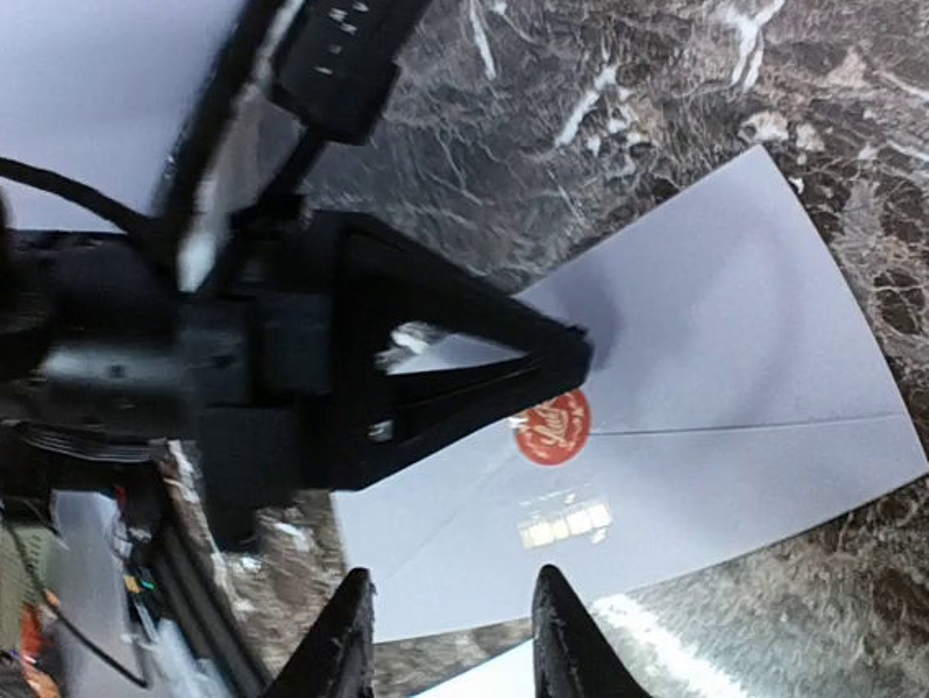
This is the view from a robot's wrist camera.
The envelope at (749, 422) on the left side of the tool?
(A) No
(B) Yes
A
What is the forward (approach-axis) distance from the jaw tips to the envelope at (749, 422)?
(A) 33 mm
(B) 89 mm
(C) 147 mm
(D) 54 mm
D
